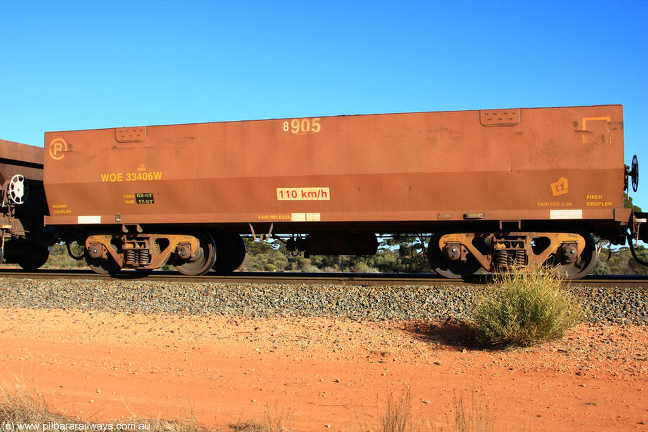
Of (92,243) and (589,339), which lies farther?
(92,243)

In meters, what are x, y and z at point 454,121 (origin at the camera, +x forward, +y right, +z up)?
(9.74, 2.45, 1.77)

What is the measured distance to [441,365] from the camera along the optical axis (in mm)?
5883

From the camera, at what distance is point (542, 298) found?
21.2ft

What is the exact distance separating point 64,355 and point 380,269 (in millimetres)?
12475

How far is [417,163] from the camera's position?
9.77 m

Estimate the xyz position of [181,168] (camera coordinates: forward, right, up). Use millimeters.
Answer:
(10828, -2963, 990)

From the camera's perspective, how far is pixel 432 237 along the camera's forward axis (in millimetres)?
10406

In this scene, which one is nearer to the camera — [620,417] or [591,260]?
[620,417]

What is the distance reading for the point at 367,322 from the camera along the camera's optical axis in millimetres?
7590

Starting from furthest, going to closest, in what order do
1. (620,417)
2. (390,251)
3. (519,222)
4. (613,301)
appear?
(390,251)
(519,222)
(613,301)
(620,417)

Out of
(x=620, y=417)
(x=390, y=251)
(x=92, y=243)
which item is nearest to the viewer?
(x=620, y=417)

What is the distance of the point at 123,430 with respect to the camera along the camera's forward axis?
3.78 m

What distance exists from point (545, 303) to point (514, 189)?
3.57m

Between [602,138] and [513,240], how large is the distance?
7.74 feet

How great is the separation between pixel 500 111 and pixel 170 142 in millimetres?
6627

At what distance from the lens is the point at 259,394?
199 inches

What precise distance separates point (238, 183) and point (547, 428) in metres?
7.66

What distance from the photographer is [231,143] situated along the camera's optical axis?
1057 centimetres

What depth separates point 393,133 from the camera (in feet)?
32.4

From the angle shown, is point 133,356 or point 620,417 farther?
point 133,356

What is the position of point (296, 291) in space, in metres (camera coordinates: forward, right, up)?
(9.22, -0.49, -1.35)

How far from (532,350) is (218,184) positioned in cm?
679
